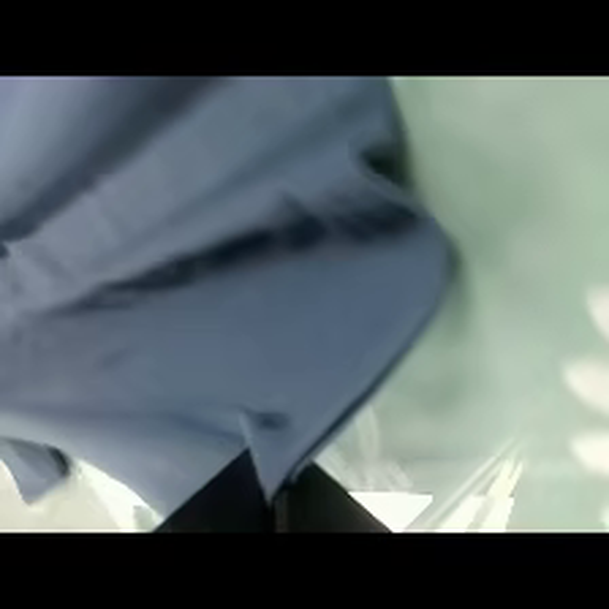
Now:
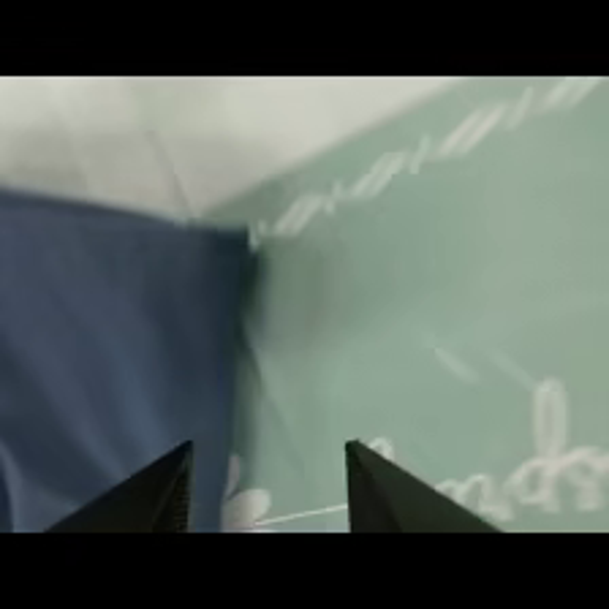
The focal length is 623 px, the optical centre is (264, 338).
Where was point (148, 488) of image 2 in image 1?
on the gripper
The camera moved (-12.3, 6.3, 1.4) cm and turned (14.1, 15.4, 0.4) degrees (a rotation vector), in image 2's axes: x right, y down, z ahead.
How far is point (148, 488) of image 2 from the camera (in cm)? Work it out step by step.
Same point in image 1: it moves with the camera, so can't triangulate
Depth by eye ≈ 15.5 cm
